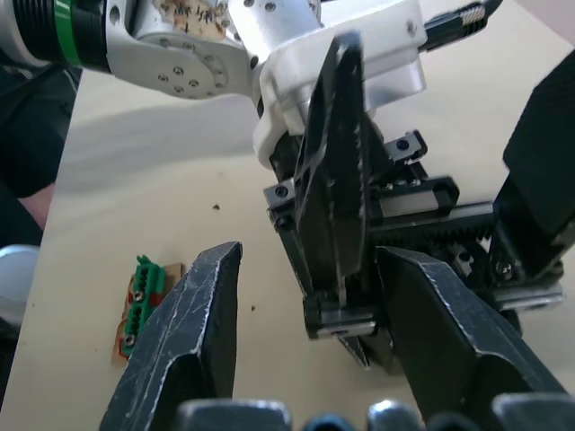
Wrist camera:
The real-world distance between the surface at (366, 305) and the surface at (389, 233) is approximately 2.6 cm.
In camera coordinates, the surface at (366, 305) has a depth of 10.4 cm.
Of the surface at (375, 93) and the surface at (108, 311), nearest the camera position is the surface at (375, 93).
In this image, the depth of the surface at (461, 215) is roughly 11.4 cm.
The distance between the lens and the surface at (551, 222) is 8.5 cm.
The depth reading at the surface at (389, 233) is 11.5 cm.
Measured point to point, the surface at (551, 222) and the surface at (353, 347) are 7.7 cm apart.
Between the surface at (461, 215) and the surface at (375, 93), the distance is 4.9 cm.
